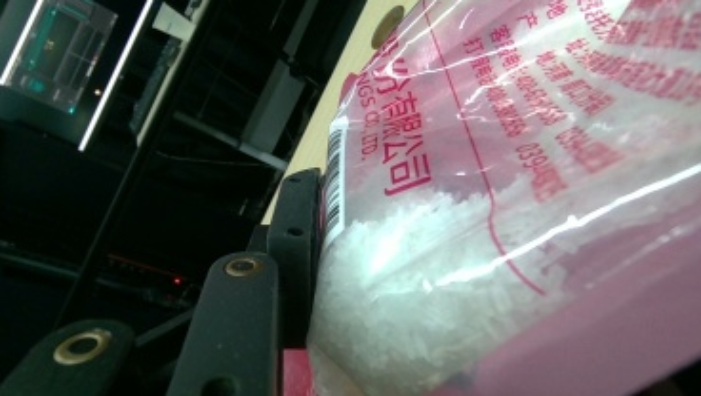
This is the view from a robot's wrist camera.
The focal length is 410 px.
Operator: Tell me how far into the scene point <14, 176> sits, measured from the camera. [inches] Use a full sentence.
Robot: The range from the camera to point <14, 176> is 53.6in.
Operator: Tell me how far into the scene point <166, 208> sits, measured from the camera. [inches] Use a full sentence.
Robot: The range from the camera to point <166, 208> is 58.3in.
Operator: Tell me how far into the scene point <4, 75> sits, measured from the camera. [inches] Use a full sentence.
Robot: The range from the camera to point <4, 75> is 47.1in.
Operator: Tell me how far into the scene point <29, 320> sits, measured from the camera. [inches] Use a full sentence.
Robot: The range from the camera to point <29, 320> is 52.8in.
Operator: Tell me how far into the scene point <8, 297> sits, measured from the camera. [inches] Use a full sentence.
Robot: The range from the camera to point <8, 297> is 51.8in.
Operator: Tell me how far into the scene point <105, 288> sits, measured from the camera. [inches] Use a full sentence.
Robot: The range from the camera to point <105, 288> is 57.6in.
